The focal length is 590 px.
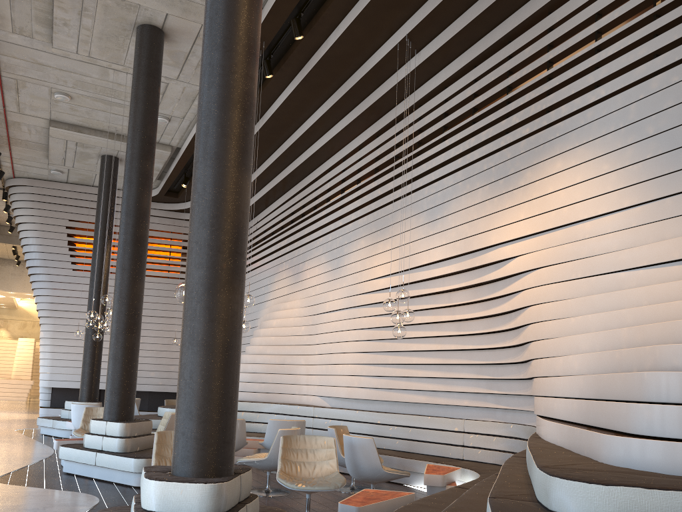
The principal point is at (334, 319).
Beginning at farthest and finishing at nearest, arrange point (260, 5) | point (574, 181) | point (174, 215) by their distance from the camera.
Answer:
point (174, 215), point (574, 181), point (260, 5)

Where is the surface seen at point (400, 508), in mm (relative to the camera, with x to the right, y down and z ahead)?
(508, 1443, 4493)

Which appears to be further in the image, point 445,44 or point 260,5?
point 445,44

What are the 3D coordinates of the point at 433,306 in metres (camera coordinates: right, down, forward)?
(1.31, -0.17, 7.69)

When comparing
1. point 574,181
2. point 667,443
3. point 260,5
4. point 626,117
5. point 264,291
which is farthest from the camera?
point 264,291

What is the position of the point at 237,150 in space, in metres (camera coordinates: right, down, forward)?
(-0.60, -1.06, 3.67)

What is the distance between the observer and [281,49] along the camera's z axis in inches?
335

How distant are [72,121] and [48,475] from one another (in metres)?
7.21

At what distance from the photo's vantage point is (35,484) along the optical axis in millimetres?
6766

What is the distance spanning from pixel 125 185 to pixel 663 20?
6210mm

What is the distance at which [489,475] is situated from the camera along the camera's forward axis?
21.1 ft

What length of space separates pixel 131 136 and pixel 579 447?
22.0 feet

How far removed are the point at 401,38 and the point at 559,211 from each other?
3.26m

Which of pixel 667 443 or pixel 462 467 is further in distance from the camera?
pixel 462 467

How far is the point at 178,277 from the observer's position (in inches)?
622

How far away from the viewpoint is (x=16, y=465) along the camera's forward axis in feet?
26.4

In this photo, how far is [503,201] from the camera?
20.9 feet

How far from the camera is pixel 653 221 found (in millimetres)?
4753

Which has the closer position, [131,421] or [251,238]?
[131,421]

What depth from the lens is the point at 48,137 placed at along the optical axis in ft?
39.0

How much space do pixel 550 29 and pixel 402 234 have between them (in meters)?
3.04

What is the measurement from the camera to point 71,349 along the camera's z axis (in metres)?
15.2

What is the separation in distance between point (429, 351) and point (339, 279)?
2.44m
